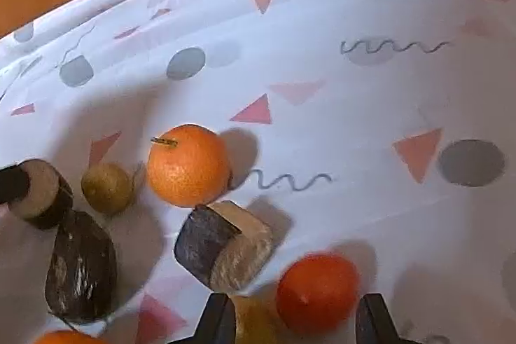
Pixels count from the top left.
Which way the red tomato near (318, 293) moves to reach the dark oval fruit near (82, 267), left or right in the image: left.
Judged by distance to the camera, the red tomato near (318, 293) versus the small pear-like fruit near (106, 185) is closer.
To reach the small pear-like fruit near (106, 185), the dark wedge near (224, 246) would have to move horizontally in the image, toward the left.
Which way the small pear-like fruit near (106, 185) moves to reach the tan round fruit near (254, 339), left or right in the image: right.
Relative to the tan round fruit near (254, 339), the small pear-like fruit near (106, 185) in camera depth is farther.
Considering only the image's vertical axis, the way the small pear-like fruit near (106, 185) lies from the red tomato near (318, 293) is up.
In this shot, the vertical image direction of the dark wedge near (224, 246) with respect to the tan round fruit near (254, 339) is up.
